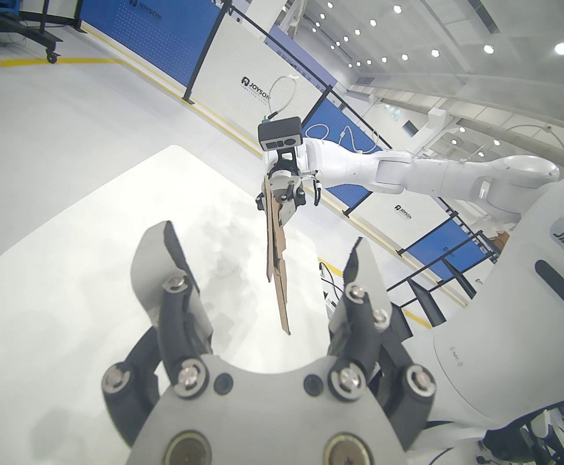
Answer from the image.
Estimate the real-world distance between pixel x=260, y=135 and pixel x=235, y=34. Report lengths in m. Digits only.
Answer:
2.84
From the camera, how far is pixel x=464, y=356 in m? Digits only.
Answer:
0.37
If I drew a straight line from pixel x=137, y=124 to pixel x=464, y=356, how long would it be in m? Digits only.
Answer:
2.28
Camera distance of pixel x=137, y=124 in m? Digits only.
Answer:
1.69
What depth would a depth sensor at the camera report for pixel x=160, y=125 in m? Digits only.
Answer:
1.89
